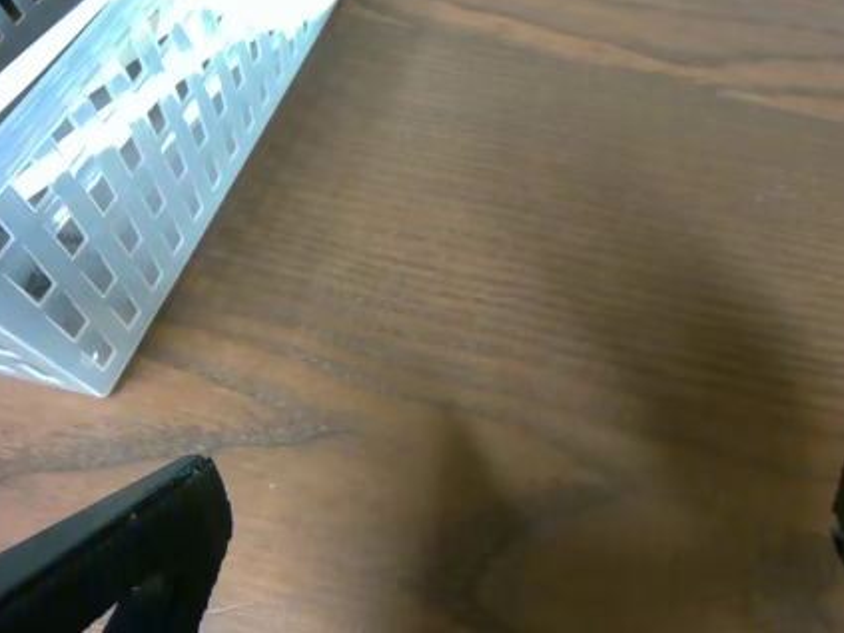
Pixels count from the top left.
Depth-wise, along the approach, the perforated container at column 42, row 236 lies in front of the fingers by 6 centimetres.
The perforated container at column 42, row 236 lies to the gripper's left.
